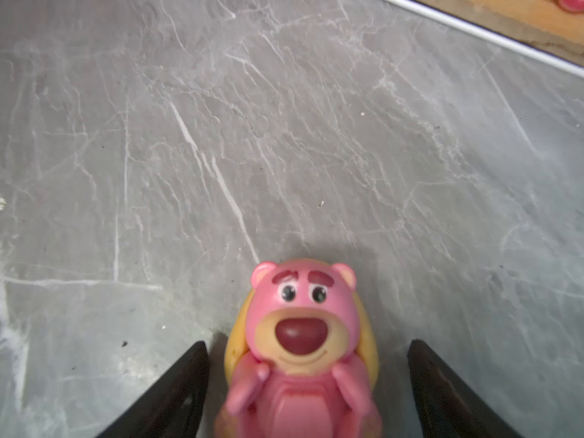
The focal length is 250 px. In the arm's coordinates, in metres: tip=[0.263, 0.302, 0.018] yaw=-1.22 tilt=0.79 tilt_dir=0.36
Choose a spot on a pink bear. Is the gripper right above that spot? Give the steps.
Pink bear: pixel (300, 343)
Where the gripper would land: (305, 352)
Gap right in the picture ≈ -0.001 m
Gap up in the picture ≈ 0.007 m
Picture right, in the arm's axes = (cos(yaw), sin(yaw)) = (cos(-1.22), sin(-1.22)) = (0.344, -0.939)
Picture up, in the arm's axes = (-sin(yaw), cos(yaw)) = (0.939, 0.344)
Move = gap right * picture right + gap up * picture up = -0.001 * (0.344, -0.939) + 0.007 * (0.939, 0.344) = (0.006, 0.003) m
Target = tip + move = (0.263, 0.302) + (0.006, 0.003) = (0.269, 0.305) m
Distance to move = sqrt(0.006^2 + 0.003^2) = 0.007 m
Lined up (within 0.02 m)? 0.007 < 0.02, so yes
